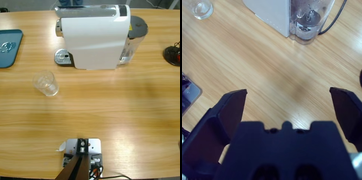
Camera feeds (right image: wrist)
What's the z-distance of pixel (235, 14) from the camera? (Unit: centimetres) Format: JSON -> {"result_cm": 36.5}
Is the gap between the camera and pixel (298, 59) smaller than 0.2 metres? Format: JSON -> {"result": false}
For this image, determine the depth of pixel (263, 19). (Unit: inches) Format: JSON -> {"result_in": 13.3}
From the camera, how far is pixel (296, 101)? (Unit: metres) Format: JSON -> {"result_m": 0.298}
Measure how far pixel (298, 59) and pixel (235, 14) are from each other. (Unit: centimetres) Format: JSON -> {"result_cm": 23.9}
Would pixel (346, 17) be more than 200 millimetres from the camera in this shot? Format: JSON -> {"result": true}
